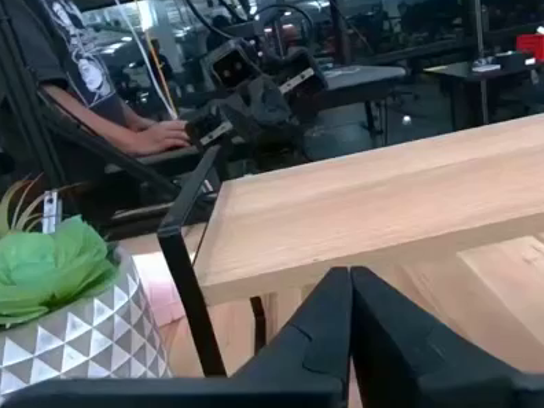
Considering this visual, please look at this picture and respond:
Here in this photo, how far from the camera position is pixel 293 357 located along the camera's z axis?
0.062 metres

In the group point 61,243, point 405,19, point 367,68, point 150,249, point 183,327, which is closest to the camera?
point 61,243

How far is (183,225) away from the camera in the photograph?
0.714 feet

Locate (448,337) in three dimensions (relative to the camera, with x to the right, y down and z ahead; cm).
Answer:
(2.8, 2.1, 6.7)

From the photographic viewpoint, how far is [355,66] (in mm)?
1460

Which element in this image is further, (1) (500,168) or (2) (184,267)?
(1) (500,168)

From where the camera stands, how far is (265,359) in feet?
0.206

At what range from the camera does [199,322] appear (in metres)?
0.224

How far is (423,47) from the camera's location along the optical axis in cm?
359.7

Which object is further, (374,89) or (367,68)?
(367,68)

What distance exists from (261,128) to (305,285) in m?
0.384

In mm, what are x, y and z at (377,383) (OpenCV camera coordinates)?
(19, 32, 77)

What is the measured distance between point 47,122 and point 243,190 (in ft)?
1.650

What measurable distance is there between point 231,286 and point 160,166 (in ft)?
3.174

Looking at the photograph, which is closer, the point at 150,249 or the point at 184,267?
the point at 184,267

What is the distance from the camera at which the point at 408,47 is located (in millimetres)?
3615

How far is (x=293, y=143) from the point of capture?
2.442 feet

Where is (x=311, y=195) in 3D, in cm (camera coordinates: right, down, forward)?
(2.9, -0.6, 31.8)

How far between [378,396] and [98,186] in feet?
2.773

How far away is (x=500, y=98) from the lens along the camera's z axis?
3005 mm

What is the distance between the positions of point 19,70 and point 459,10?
12.014ft

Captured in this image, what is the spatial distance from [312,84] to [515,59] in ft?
7.222

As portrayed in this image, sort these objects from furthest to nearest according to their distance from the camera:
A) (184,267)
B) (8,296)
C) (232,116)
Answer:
(232,116) → (8,296) → (184,267)
